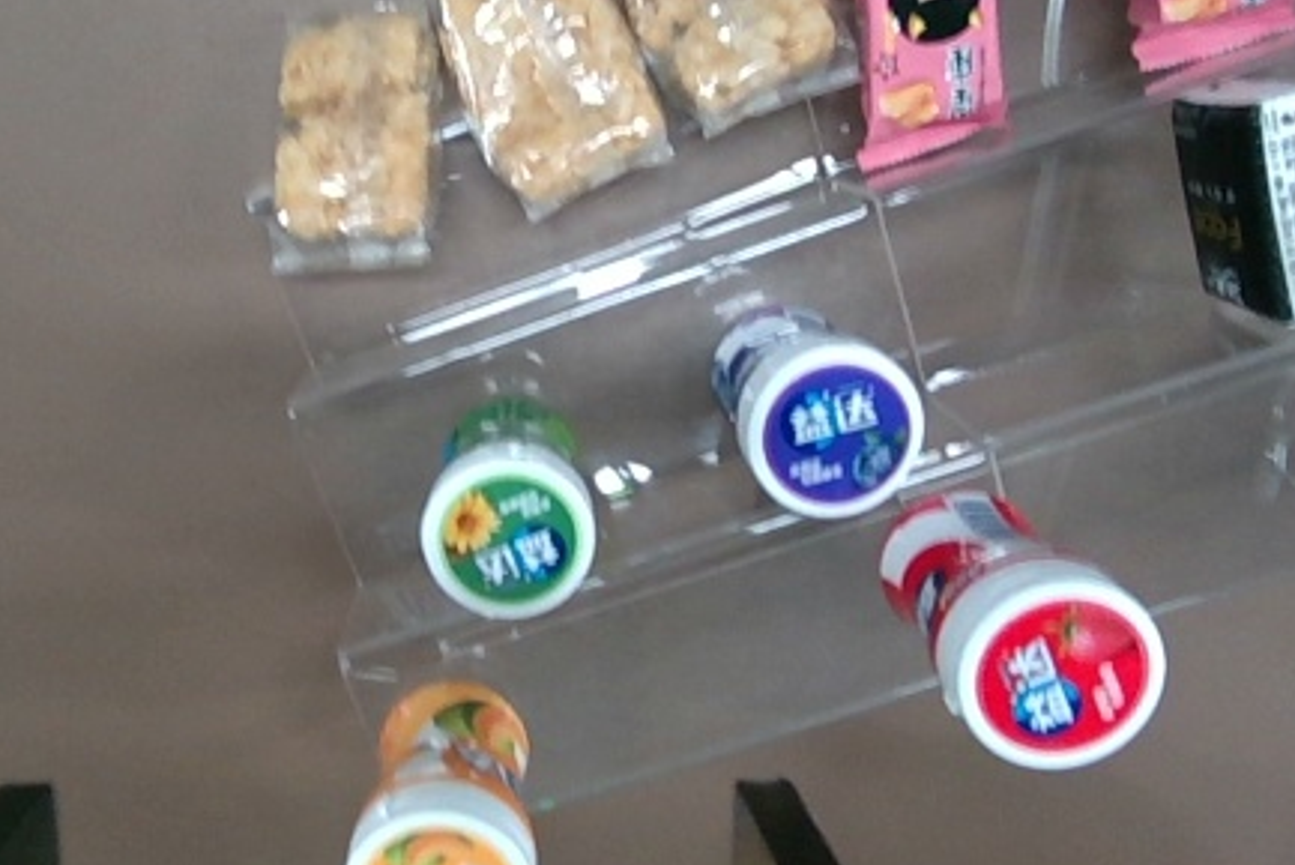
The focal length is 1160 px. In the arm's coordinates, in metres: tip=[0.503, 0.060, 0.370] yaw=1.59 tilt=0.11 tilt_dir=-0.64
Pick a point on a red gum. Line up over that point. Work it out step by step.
Red gum: at (1033, 639)
Where the gripper would land: (516, 337)
Offset right in the image ≈ 0.144 m
Offset up in the image ≈ -0.046 m
Image right, in the arm's axes = (cos(yaw), sin(yaw)) = (cos(1.59), sin(1.59)) = (-0.019, 1.000)
Image up, in the arm's axes = (-sin(yaw), cos(yaw)) = (-1.000, -0.019)
Move = offset right * image right + offset up * image up = 0.144 * (-0.019, 1.000) + (-0.046) * (-1.000, -0.019) = (0.043, 0.145) m
Target = tip + move = (0.503, 0.060) + (0.043, 0.145) = (0.546, 0.205) m
Distance to move = sqrt(0.043^2 + 0.145^2) = 0.151 m
Lined up before moving (within 0.02 m)? 0.151 >= 0.02, so no
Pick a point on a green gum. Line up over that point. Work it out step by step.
Green gum: at (509, 513)
Where the gripper would land: (516, 337)
Offset right in the image ≈ 0.004 m
Offset up in the image ≈ -0.028 m
Image right, in the arm's axes = (cos(yaw), sin(yaw)) = (cos(1.59), sin(1.59)) = (-0.019, 1.000)
Image up, in the arm's axes = (-sin(yaw), cos(yaw)) = (-1.000, -0.019)
Move = offset right * image right + offset up * image up = 0.004 * (-0.019, 1.000) + (-0.028) * (-1.000, -0.019) = (0.028, 0.005) m
Target = tip + move = (0.503, 0.060) + (0.028, 0.005) = (0.531, 0.065) m
Distance to move = sqrt(0.028^2 + 0.005^2) = 0.028 m
Lined up before moving (within 0.02 m)? 0.028 >= 0.02, so no
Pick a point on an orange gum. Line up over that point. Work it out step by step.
Orange gum: at (441, 851)
Where the gripper would land: (516, 337)
Offset right in the image ≈ -0.014 m
Offset up in the image ≈ -0.107 m
Image right, in the arm's axes = (cos(yaw), sin(yaw)) = (cos(1.59), sin(1.59)) = (-0.019, 1.000)
Image up, in the arm's axes = (-sin(yaw), cos(yaw)) = (-1.000, -0.019)
Move = offset right * image right + offset up * image up = -0.014 * (-0.019, 1.000) + (-0.107) * (-1.000, -0.019) = (0.107, -0.012) m
Target = tip + move = (0.503, 0.060) + (0.107, -0.012) = (0.610, 0.048) m
Distance to move = sqrt(0.107^2 + (-0.012)^2) = 0.108 m
Lined up before moving (within 0.02 m)? 0.108 >= 0.02, so no
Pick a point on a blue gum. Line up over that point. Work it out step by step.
Blue gum: at (829, 417)
Where the gripper would land: (516, 337)
Offset right in the image ≈ 0.102 m
Offset up in the image ≈ 0.001 m
Image right, in the arm's axes = (cos(yaw), sin(yaw)) = (cos(1.59), sin(1.59)) = (-0.019, 1.000)
Image up, in the arm's axes = (-sin(yaw), cos(yaw)) = (-1.000, -0.019)
Move = offset right * image right + offset up * image up = 0.102 * (-0.019, 1.000) + 0.001 * (-1.000, -0.019) = (-0.003, 0.102) m
Target = tip + move = (0.503, 0.060) + (-0.003, 0.102) = (0.500, 0.162) m
Distance to move = sqrt((-0.003)^2 + 0.102^2) = 0.102 m
Lined up before moving (within 0.02 m)? 0.102 >= 0.02, so no
